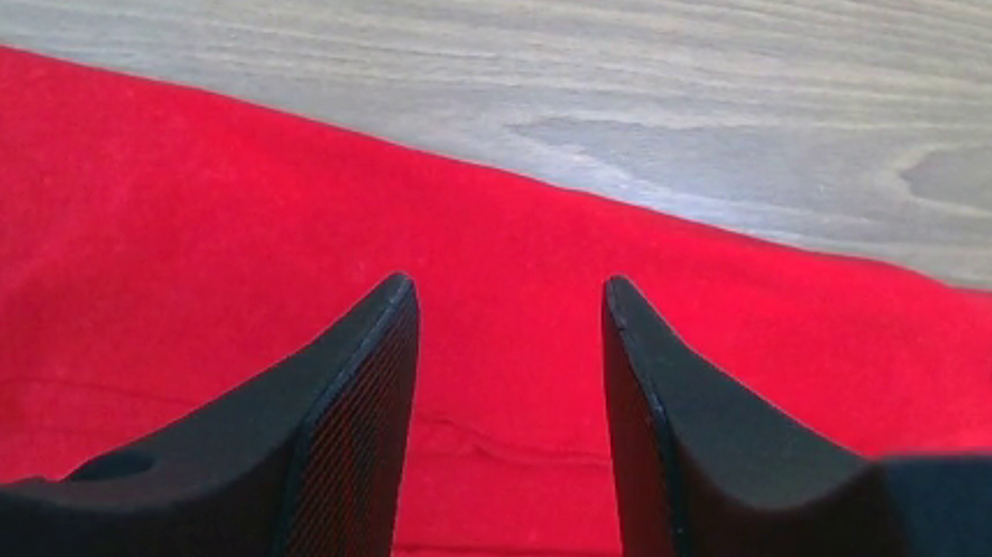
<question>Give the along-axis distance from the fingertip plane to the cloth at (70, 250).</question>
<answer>7.7 centimeters</answer>
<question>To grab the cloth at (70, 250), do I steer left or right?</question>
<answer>Left</answer>
